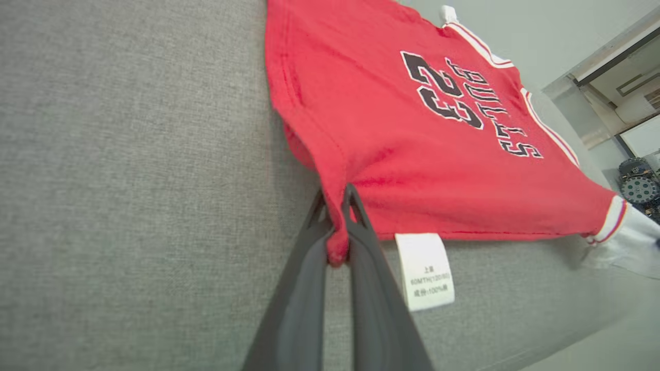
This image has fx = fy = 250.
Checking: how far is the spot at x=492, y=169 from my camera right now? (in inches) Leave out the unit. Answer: 8.3
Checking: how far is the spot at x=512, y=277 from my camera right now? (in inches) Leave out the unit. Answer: 8.2
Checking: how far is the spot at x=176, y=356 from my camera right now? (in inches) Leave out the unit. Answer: 3.9
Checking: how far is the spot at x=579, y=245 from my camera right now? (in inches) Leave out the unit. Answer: 11.1
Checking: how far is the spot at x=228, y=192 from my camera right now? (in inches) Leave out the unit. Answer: 5.1
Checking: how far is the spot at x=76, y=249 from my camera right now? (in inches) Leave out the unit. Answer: 3.8
